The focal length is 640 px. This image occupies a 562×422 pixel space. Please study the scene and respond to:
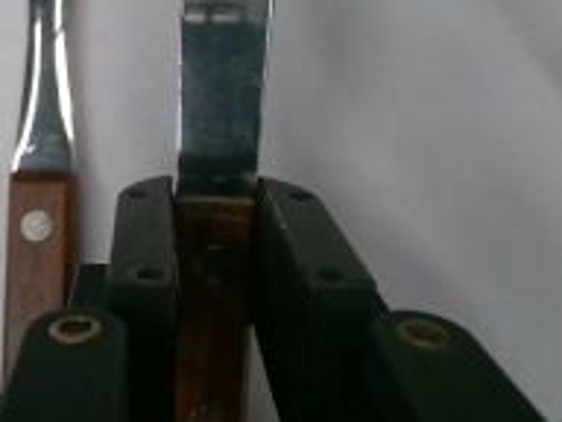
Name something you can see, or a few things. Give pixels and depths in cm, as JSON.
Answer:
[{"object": "fork", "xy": [45, 51], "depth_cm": 12.2}]

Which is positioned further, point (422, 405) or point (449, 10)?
point (449, 10)

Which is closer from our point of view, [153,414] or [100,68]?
[153,414]

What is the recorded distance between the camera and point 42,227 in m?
0.114

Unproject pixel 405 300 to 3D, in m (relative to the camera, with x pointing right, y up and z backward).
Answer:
(0.023, -0.017, -0.132)

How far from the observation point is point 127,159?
0.408 feet

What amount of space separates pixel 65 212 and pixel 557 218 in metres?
0.094

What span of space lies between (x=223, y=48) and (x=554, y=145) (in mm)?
77

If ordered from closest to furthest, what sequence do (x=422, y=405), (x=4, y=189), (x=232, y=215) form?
(x=422, y=405) < (x=232, y=215) < (x=4, y=189)

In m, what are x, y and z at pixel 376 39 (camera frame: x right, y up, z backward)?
(0.018, 0.034, -0.131)

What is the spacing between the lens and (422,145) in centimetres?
13.2

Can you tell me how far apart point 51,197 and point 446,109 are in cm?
7.9

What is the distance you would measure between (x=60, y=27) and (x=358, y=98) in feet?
0.202

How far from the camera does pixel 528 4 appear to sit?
134mm

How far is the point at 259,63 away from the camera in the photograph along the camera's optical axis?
0.088m

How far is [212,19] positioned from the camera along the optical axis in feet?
0.282

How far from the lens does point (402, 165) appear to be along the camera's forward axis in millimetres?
131

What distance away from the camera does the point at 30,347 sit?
0.062 m
